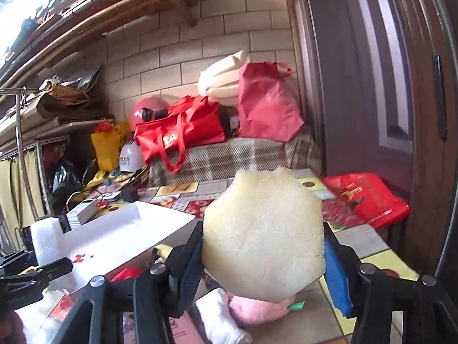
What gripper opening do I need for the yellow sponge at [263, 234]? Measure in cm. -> 6.1
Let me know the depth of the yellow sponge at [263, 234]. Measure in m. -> 0.106
